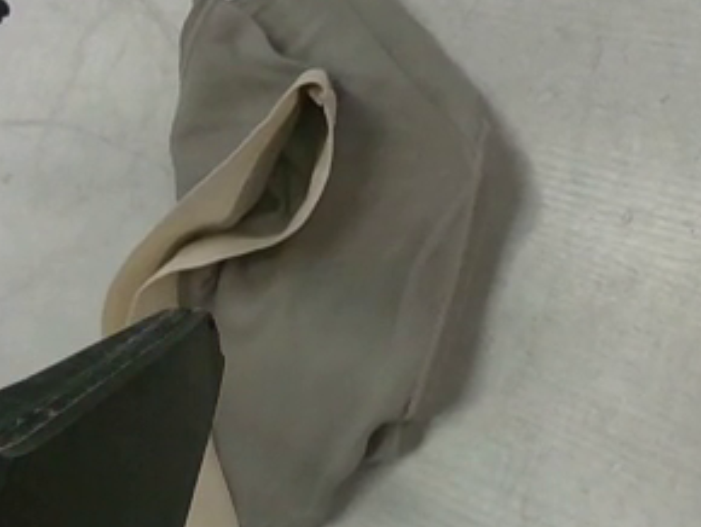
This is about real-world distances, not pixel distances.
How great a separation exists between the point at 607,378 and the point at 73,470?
28.2cm

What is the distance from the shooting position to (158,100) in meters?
0.52

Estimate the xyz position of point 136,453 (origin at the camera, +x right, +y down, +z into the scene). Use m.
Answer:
(-0.027, 0.024, 0.129)

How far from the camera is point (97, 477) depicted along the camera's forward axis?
4.61 inches

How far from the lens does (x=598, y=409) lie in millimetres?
360

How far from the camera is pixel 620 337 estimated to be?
0.36m

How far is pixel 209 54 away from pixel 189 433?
329mm

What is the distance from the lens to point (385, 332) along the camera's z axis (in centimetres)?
40.2

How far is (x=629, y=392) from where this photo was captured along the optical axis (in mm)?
355

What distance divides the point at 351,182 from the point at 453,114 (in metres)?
0.06

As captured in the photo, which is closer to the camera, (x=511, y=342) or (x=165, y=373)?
(x=165, y=373)

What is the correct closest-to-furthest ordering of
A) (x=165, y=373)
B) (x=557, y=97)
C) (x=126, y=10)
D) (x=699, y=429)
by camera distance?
(x=165, y=373)
(x=699, y=429)
(x=557, y=97)
(x=126, y=10)

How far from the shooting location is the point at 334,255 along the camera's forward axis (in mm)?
427

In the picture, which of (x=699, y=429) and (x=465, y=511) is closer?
(x=699, y=429)

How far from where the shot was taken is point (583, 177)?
380 millimetres

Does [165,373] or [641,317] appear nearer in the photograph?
[165,373]

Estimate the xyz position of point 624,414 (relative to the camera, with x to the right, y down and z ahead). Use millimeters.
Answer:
(104, 57, 355)

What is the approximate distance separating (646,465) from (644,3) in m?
0.19

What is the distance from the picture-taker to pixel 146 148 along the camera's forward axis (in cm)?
51.4

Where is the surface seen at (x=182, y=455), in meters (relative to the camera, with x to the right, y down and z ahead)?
(-0.024, 0.028, 0.145)

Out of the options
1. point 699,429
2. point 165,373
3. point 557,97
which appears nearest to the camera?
point 165,373

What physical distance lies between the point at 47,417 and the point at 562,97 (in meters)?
0.32

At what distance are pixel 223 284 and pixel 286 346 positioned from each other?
0.05m
